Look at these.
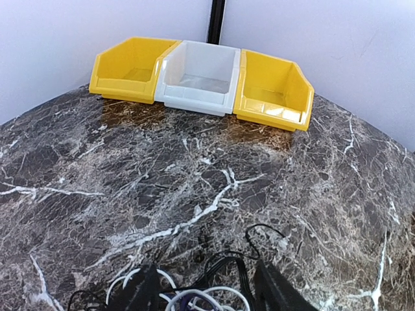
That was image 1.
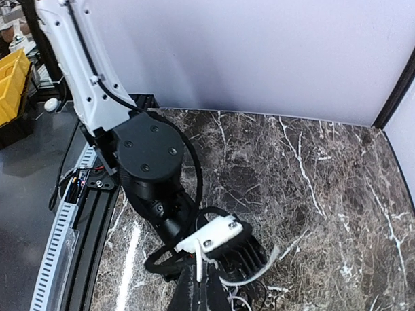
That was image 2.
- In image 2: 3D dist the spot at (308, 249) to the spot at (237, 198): 6.8 inches.
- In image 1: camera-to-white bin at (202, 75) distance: 18.2 inches.
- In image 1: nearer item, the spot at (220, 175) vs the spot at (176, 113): The spot at (220, 175).
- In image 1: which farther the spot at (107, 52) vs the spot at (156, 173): The spot at (107, 52).
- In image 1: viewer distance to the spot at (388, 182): 11.3 inches.
